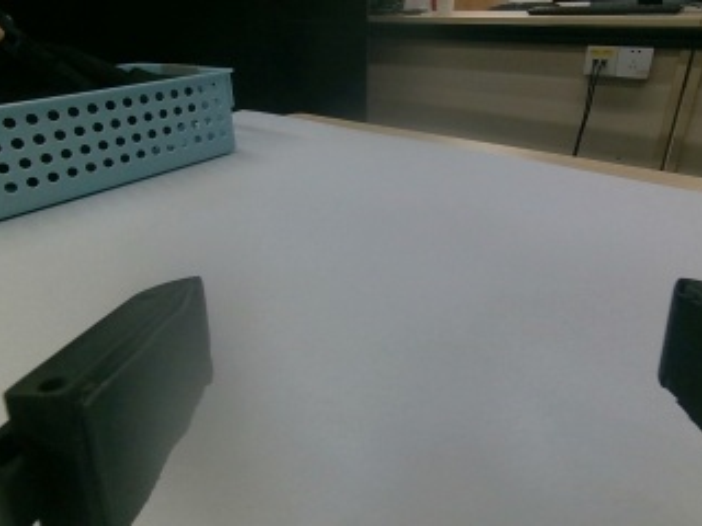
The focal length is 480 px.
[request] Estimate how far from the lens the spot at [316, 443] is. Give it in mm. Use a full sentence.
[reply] The depth of the spot at [316, 443] is 185 mm.
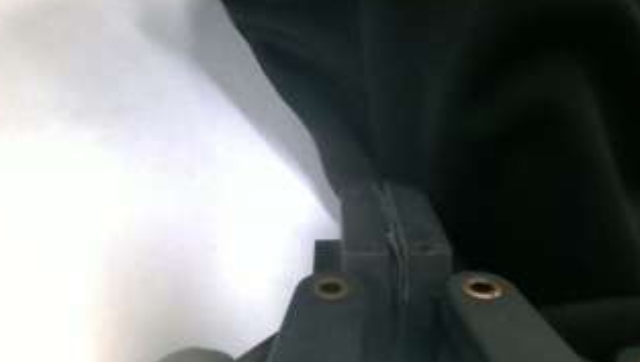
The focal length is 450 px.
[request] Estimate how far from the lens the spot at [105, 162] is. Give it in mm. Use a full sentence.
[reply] The depth of the spot at [105, 162] is 145 mm.
